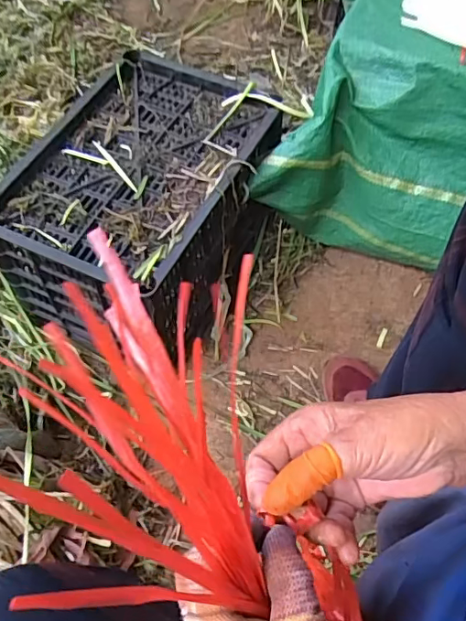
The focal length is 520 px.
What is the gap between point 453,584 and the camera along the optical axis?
295 mm

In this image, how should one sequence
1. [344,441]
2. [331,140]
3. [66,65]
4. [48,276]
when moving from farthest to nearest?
[66,65]
[331,140]
[48,276]
[344,441]

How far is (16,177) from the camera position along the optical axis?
2.401ft

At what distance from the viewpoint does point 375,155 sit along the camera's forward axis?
0.799 meters

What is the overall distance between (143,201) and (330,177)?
11.04 inches

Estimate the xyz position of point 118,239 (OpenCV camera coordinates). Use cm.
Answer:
(-14.7, -8.5, 68.8)

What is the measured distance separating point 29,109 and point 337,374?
2.432ft

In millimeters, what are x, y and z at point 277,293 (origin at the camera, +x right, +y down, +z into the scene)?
(75, -22, 888)

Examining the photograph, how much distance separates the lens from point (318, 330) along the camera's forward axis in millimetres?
865

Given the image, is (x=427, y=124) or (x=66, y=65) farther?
(x=66, y=65)

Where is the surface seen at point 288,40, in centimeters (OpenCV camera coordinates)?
(11.9, -55.8, 123.0)

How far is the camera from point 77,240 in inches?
27.23

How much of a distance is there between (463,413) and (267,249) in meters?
0.660

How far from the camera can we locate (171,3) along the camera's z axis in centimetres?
132.2

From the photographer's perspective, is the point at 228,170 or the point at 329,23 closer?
the point at 228,170

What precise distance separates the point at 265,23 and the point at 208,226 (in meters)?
0.739

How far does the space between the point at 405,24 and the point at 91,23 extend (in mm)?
767

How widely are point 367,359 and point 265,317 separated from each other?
0.590 feet

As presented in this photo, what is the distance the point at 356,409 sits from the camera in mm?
298

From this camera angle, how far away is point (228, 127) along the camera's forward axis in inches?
31.73

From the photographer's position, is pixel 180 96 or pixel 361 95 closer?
pixel 361 95

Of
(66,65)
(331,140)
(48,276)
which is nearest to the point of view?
(48,276)

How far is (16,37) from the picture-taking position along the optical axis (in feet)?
4.001
